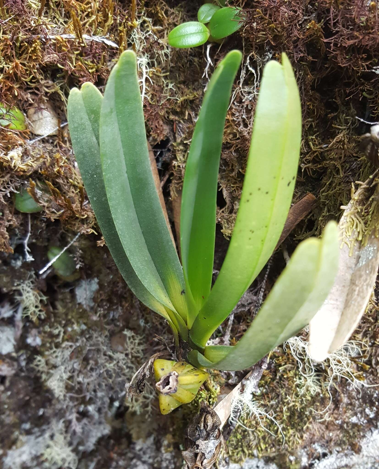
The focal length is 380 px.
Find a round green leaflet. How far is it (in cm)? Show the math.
Position in the image: (188, 35)
Edge pixels: (168, 40), (208, 30)
Size in the image = sqrt((208 - 168)**2 + (40 - 30)**2) = 41 px
Real size ~ 1.7 cm
Distance = focal length * real size / size in the image = 380 * 1.7 / 41 = 15.8 cm
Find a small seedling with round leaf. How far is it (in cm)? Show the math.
Position in the image: (204, 32)
Edge pixels: (168, 42), (241, 12)
Size in the image = sqrt((241 - 168)**2 + (42 - 12)**2) = 79 px
Real size ~ 3.2 cm
Distance = focal length * real size / size in the image = 380 * 3.2 / 79 = 15.4 cm
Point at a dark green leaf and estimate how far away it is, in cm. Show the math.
Position in the image: (137, 189)
Edge pixels: (120, 56), (182, 320)
Size in the image = sqrt((182 - 120)**2 + (320 - 56)**2) = 271 px
Real size ~ 8.9 cm
Distance = focal length * real size / size in the image = 380 * 8.9 / 271 = 12.5 cm
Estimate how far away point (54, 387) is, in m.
0.205
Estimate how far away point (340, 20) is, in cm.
13.9
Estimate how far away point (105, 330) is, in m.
0.201
